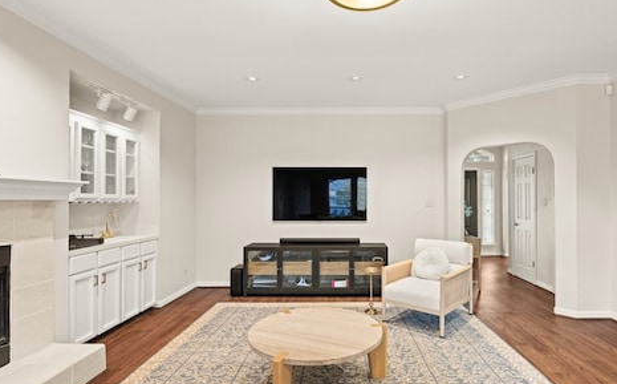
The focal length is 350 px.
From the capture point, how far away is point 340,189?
17.7 feet

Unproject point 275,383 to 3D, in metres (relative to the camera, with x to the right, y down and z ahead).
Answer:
(-0.19, 1.13, 2.12)

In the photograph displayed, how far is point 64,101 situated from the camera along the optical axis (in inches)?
125

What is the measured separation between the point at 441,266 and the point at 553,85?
2490 mm

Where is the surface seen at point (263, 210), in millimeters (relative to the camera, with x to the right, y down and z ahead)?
(-662, 287, 5526)

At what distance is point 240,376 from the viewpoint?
274 centimetres

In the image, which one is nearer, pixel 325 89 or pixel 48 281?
pixel 48 281

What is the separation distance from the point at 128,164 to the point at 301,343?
330cm

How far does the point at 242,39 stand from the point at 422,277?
3064mm

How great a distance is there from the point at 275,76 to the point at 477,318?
11.7 feet

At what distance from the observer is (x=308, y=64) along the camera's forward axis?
3.66m

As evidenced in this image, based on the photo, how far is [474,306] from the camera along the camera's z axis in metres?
4.29

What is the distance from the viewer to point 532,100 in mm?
4076

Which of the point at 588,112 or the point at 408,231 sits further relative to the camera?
the point at 408,231

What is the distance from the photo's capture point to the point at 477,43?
9.86ft

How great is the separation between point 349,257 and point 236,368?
2.43 meters

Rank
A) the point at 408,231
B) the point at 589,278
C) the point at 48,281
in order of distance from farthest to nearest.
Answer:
the point at 408,231, the point at 589,278, the point at 48,281

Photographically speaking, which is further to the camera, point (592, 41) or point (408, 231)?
point (408, 231)

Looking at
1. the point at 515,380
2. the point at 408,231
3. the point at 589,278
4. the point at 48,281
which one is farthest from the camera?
the point at 408,231

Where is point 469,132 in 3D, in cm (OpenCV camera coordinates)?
(223, -83, 470)

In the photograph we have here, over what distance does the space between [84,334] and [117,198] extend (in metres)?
1.47

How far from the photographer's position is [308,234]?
5.44 meters

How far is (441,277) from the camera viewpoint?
3593mm
